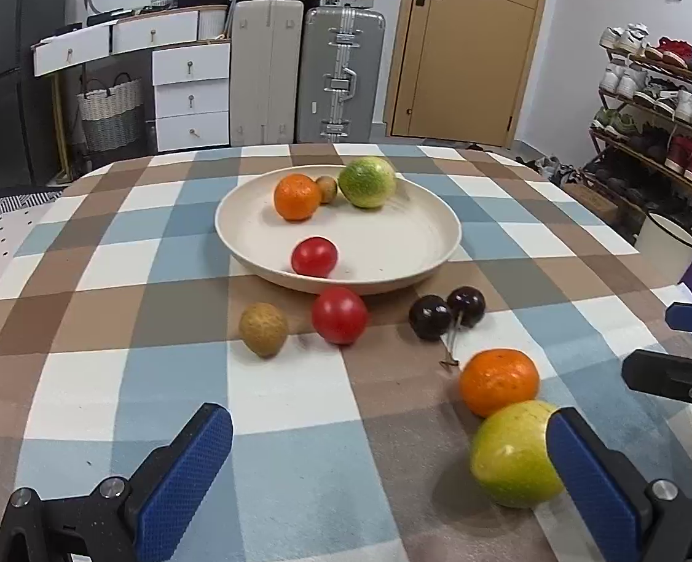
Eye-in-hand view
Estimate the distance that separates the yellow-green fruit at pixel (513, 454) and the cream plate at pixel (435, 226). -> Around 11.0 inches.
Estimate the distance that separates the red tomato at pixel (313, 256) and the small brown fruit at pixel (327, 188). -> Around 5.5 inches.
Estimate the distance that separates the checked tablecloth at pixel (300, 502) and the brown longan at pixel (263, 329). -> Around 4.3 inches.
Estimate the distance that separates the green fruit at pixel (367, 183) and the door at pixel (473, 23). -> Around 105.7 inches.
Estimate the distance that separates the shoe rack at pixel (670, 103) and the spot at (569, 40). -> Around 53.4 inches.
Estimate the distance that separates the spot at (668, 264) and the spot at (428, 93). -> Around 81.3 inches.
